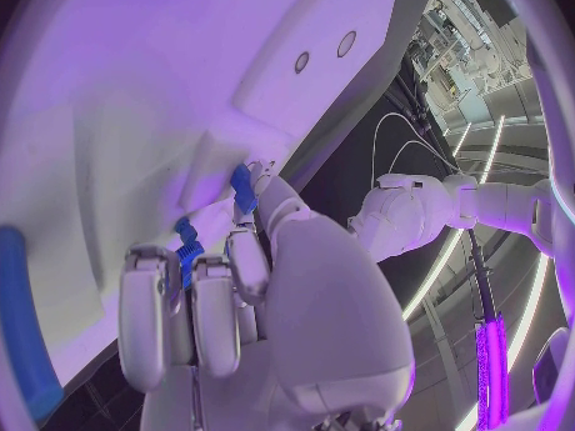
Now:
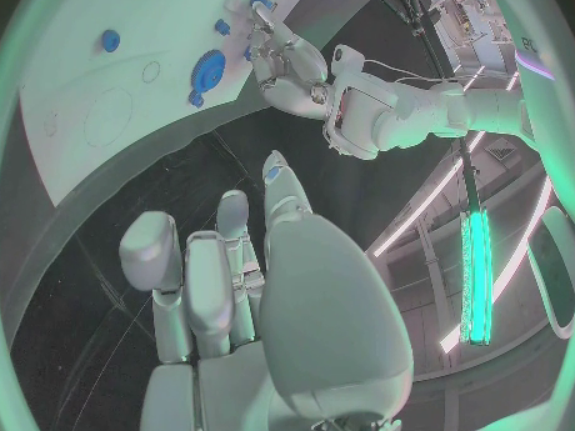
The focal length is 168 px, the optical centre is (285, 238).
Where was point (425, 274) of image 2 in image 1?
[435, 352]
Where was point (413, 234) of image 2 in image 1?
[418, 310]
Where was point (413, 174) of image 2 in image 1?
[418, 265]
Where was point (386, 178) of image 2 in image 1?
[392, 276]
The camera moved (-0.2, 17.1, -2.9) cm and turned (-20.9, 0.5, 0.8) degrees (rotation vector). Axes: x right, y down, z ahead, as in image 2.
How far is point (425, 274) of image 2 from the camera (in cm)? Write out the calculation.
In image 1: (435, 352)
Lens distortion: too large to triangulate
Estimated depth ≈ 218.1 cm
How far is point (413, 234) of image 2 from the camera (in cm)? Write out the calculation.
In image 1: (418, 310)
Lens distortion: too large to triangulate
Estimated depth ≈ 271.5 cm
